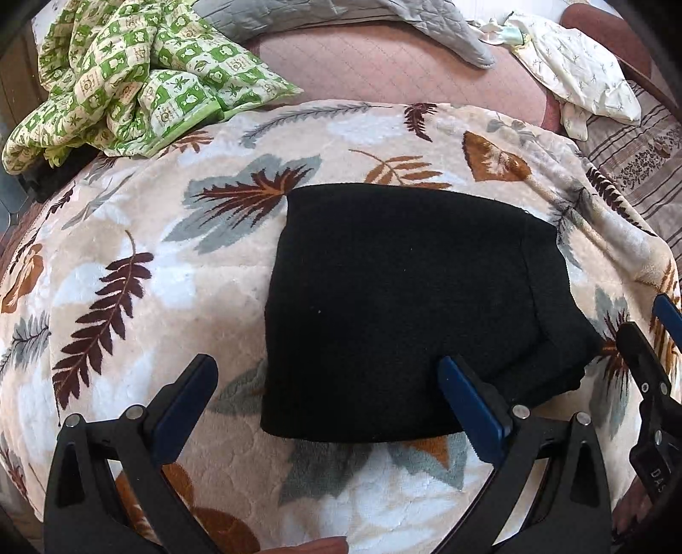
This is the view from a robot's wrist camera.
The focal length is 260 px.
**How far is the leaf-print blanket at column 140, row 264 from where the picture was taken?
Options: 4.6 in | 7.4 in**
7.4 in

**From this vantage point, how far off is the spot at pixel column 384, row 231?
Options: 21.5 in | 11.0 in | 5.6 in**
5.6 in

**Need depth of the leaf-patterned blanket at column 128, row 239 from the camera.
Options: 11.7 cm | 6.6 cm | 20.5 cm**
20.5 cm

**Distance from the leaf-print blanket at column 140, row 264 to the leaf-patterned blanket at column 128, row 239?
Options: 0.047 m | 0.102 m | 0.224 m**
0.047 m

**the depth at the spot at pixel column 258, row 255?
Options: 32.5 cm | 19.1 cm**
19.1 cm

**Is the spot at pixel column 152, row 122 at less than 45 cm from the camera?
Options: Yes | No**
Yes

